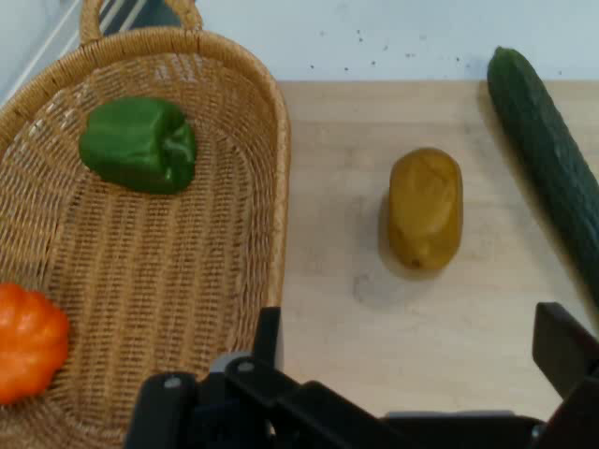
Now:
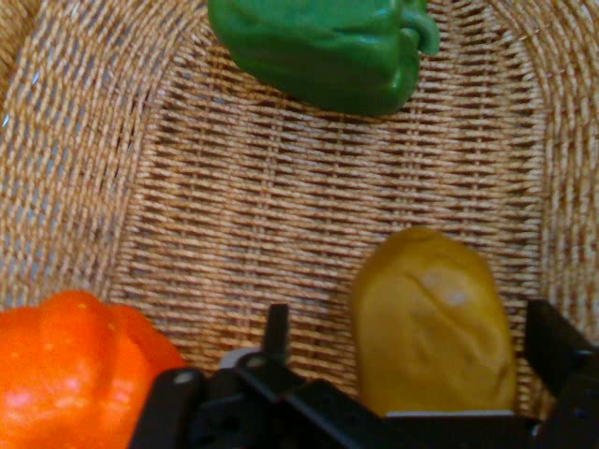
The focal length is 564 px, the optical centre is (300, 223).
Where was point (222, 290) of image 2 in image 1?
[95, 290]
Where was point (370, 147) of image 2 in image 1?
[171, 209]
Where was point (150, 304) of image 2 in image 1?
[58, 302]
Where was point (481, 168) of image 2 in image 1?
[223, 212]
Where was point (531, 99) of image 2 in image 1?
[246, 177]
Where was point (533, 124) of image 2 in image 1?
[247, 189]
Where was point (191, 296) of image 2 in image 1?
[78, 296]
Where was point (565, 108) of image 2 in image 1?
[259, 179]
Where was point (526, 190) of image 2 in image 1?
[242, 219]
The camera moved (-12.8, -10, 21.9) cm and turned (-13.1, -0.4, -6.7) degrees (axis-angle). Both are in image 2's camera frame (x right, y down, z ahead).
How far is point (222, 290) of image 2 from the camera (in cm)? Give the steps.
In image 1: (95, 290)
Lens distortion: small
Corrected for the turn = (95, 290) rotated by (13.1, 0.4, 6.7) degrees = (100, 136)
Shift in y = 136 - 290 = -154 px
Pixels from centre = 136 - 223 = -87 px
Depth = (focal length * move down - pixels from centre * move ahead) / shift = (564 * (-10) - (-87) * 21.9) / (-154) = (-5640 - (-1905.3)) / (-154) = -3734.7 / (-154) = 24.3 cm
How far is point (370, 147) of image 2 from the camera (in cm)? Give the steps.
In image 1: (171, 209)
Lens distortion: small
Corrected for the turn = (171, 209) rotated by (13.1, 0.4, 6.7) degrees = (181, 62)
Shift in x = 181 - 370 = -189 px
Pixels from centre = 181 - 300 = -119 px
Depth = (focal length * move right - pixels from centre * move ahead) / shift = (564 * (-12.8) - (-119) * 21.9) / (-189) = (-7219.2 - (-2606.1)) / (-189) = -4613.1 / (-189) = 24.4 cm
